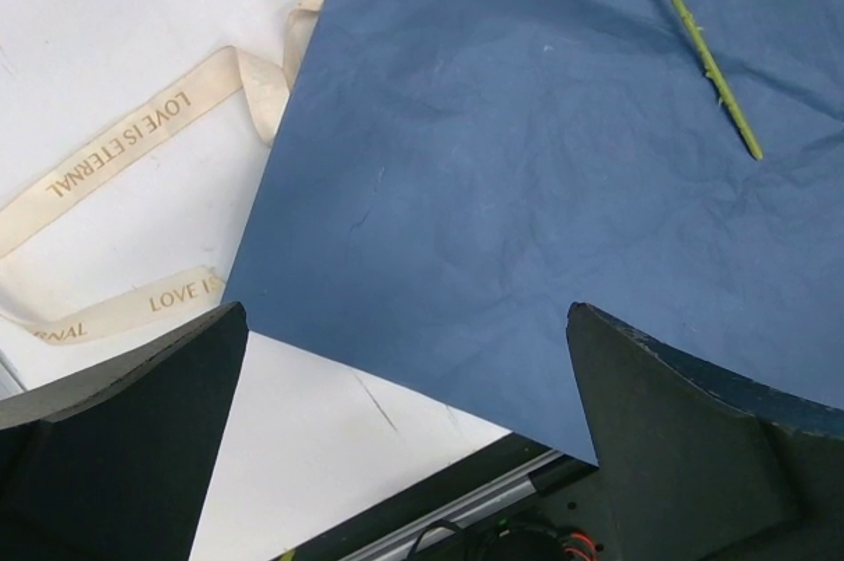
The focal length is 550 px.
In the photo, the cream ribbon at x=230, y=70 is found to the left of the gripper.
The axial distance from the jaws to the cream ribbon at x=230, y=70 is 21.7 cm.
